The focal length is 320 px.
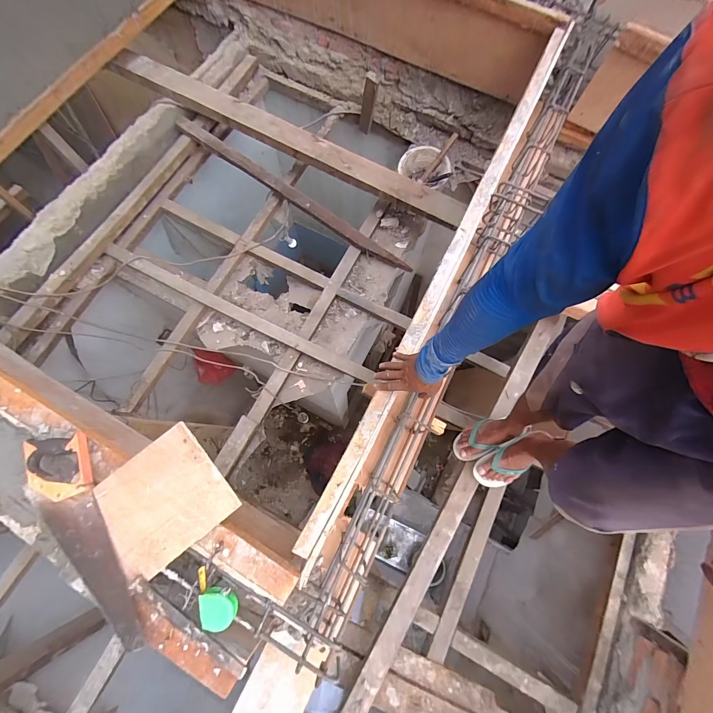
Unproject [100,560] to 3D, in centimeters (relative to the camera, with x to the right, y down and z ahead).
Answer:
(-48.9, 39.0, 61.5)

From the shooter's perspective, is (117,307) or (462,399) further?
(117,307)

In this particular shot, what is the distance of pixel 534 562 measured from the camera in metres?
1.597

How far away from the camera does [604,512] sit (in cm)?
57.0

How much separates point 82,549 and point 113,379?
5.483ft

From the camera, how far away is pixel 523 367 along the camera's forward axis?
1.201 metres

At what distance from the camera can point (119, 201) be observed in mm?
1494

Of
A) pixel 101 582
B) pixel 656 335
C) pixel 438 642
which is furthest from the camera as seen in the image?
pixel 438 642

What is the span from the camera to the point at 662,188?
0.170 meters

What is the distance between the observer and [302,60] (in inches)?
66.69

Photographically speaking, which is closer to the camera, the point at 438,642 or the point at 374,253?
the point at 438,642

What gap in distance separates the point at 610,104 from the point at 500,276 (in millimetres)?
1455

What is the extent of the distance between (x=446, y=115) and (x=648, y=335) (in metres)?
1.775

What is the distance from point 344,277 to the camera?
5.013 feet

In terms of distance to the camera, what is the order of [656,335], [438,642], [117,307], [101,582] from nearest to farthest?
[656,335], [101,582], [438,642], [117,307]

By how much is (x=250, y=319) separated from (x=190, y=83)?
116.6cm

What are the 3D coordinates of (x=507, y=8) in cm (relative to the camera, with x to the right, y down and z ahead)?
(56.3, -129.5, 120.1)

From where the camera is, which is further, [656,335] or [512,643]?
[512,643]

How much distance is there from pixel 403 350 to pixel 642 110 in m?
0.613

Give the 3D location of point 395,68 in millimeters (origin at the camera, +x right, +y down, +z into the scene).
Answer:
(189, -1383, 1546)

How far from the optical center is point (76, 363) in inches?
68.48

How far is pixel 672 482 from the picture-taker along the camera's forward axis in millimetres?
479

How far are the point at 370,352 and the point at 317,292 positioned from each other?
4.887 feet
